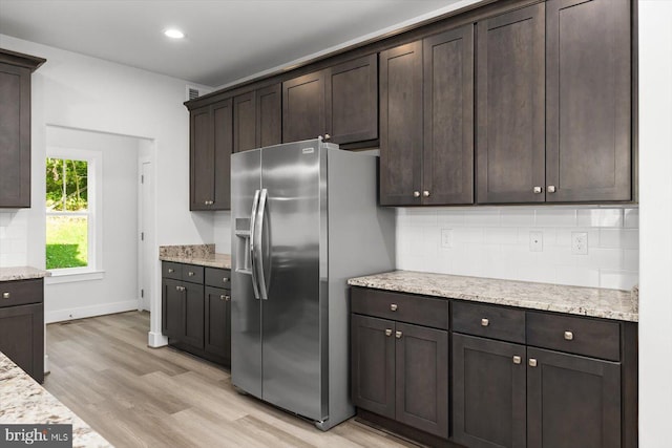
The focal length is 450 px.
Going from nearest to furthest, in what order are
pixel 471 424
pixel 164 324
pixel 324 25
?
pixel 471 424
pixel 324 25
pixel 164 324

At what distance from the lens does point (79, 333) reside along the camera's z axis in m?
5.09

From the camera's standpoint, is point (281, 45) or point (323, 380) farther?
point (281, 45)

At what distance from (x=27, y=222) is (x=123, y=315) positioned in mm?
2605

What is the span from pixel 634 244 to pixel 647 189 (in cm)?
70

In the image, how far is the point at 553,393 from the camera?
6.97 feet

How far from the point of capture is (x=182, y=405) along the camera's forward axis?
3.17 m

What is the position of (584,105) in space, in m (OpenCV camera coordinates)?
(1.25, -0.60, 2.27)

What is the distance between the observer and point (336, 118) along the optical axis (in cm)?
336

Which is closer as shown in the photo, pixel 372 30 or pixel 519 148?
pixel 519 148

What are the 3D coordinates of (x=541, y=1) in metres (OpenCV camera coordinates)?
(1.09, -1.18, 2.40)

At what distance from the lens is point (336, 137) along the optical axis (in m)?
3.34

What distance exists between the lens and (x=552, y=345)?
2133 mm

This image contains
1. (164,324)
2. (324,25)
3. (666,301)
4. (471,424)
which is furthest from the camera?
(164,324)

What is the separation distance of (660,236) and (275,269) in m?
2.11

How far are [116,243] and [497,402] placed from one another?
550 centimetres

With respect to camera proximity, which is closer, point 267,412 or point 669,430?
point 669,430

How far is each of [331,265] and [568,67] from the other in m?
1.71

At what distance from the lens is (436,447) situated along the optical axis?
8.54 feet

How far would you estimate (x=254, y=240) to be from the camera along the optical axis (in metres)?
3.07

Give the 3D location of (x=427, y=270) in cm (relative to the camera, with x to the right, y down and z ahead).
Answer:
(67, 33, 328)

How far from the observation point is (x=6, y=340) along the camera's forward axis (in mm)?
3238

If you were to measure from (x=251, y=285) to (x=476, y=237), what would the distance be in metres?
1.59
